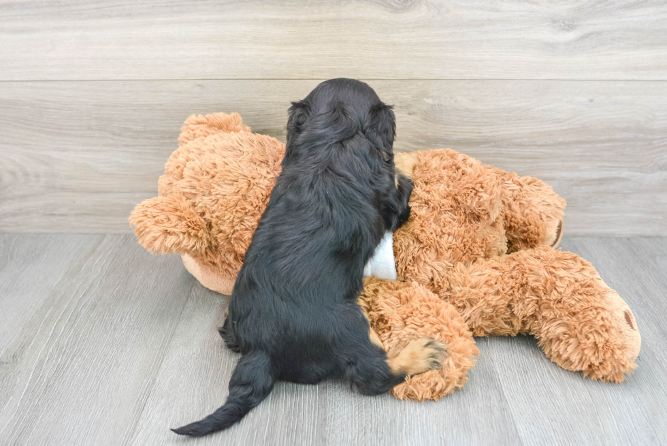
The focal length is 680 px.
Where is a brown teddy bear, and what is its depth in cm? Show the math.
Location: (432, 256)
Edges: (158, 182), (636, 325)
Size in the image = √((636 - 158)² + (325 - 182)²) = 499 px
Actual size ≈ 48.3 cm
Distance from the camera = focal length × actual size / size in the image = 680 × 48.3 / 499 = 65.8 cm
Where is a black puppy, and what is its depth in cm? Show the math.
Location: (320, 259)
Edges: (231, 425), (359, 82)
Size in the image = √((359 - 231)² + (425 - 82)²) = 366 px
Actual size ≈ 32.1 cm
Distance from the camera = focal length × actual size / size in the image = 680 × 32.1 / 366 = 59.6 cm
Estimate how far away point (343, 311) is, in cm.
59.2
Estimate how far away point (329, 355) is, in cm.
58.7
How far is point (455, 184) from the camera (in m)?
0.667
